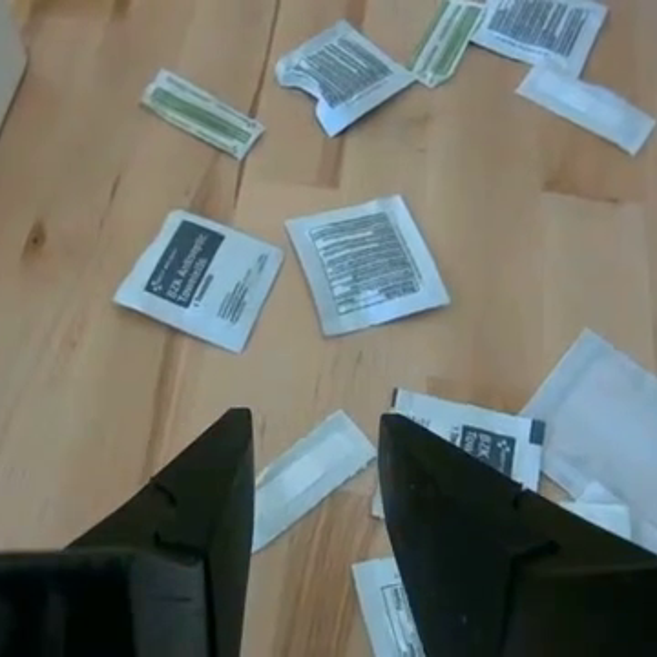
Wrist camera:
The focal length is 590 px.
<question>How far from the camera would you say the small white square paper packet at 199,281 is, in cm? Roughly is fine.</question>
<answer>24 centimetres</answer>
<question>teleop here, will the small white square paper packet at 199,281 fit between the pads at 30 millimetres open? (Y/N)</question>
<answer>N</answer>
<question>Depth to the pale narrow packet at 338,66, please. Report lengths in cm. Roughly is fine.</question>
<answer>28 centimetres</answer>
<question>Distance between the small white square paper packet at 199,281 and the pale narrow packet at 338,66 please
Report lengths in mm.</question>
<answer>130 millimetres</answer>
